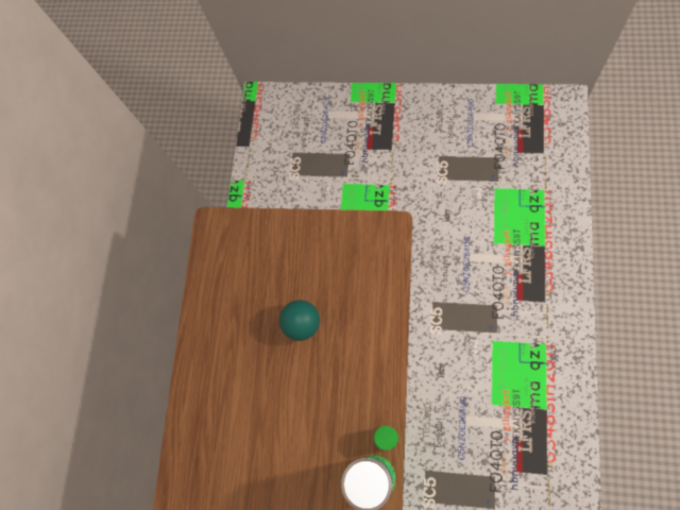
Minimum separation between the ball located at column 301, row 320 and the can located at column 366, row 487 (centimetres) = 16.4
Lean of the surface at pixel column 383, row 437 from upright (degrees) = 90
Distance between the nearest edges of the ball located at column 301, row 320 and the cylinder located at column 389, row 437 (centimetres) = 14.4
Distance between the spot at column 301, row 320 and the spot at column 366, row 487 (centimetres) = 22.7
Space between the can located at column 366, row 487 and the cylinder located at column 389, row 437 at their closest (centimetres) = 0.9
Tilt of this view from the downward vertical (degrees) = 18
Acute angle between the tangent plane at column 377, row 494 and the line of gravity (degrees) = 89
